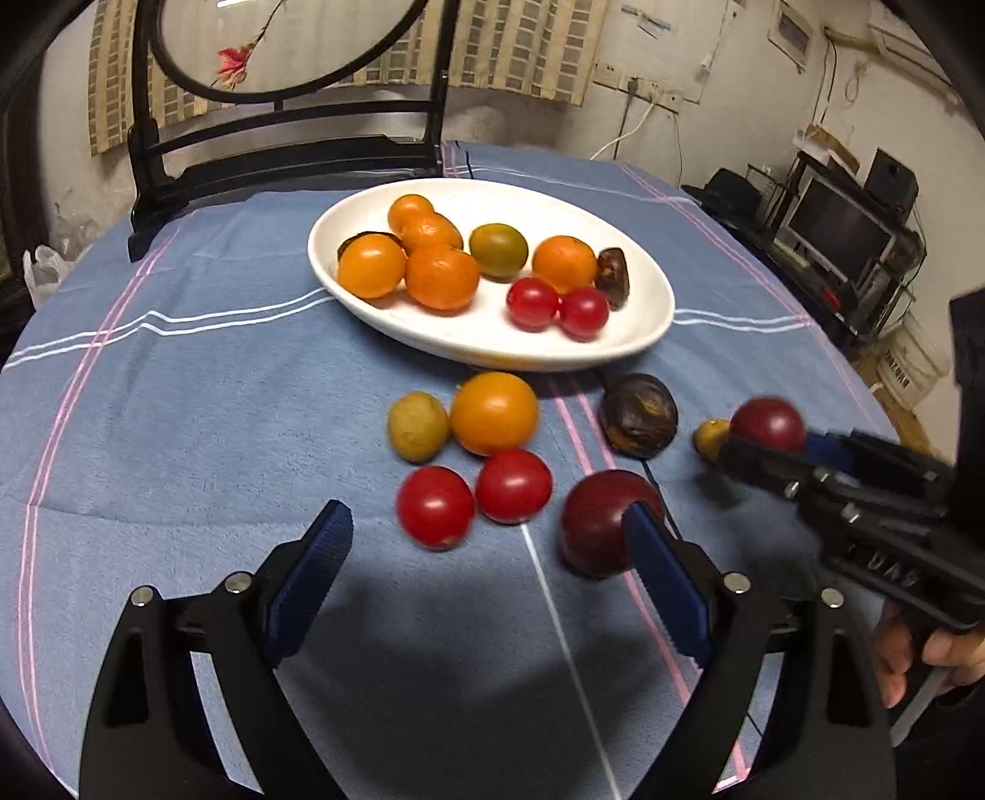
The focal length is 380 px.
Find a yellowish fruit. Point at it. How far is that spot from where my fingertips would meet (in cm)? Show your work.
Where the fingertips would meet: pixel (486, 503), depth ≈ 13.1 cm
Yellowish fruit: pixel (417, 427), depth ≈ 14.9 cm
Forward = object depth − fingertip depth = 14.9 − 13.1 = 1.8 cm
Right of the fingertips ≈ -2.7 cm
Down from the fingertips ≈ -2.6 cm
Straight-line distance = √(forward² + right² + down²) = √(1.8² + (-2.7)² + (-2.6)²) = 4.2 cm
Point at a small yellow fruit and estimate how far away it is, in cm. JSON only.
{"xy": [710, 439], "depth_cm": 17.5}
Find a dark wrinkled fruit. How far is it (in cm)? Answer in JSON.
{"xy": [639, 415], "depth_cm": 17.0}
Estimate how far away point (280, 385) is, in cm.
17.3
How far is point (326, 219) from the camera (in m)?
0.23
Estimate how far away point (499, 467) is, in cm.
14.1
